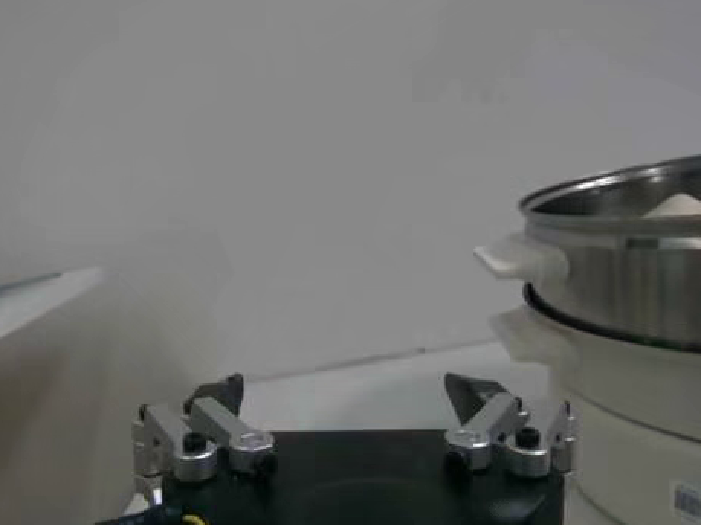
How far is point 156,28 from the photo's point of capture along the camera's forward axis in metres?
0.614

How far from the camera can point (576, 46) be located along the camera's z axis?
0.629m

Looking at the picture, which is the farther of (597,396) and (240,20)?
(240,20)

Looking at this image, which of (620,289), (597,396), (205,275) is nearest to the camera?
(620,289)

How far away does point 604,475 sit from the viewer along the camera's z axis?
1.142 feet

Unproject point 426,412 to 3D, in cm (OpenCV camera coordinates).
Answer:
(8.2, 16.3, 54.8)

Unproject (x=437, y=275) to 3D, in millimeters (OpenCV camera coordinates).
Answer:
(116, 18, 686)

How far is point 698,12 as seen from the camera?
2.036ft

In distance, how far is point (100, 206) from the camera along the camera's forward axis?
65.6 cm

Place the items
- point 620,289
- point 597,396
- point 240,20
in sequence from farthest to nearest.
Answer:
point 240,20 > point 597,396 > point 620,289

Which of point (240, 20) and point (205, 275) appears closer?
point (240, 20)

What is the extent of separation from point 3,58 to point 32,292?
0.333 metres

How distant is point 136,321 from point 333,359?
28.4 centimetres

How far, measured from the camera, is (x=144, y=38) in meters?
0.616

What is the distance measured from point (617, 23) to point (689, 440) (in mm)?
526

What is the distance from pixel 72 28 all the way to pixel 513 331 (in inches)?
24.83

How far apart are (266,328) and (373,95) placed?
34.2cm

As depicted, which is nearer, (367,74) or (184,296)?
(367,74)

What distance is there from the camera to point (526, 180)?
2.169ft

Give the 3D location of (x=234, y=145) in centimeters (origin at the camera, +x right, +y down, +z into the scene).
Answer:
(-15.2, -15.1, 64.5)

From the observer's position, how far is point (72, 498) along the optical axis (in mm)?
742

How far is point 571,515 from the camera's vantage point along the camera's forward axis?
37.1 cm

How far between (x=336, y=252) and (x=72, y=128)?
384 mm
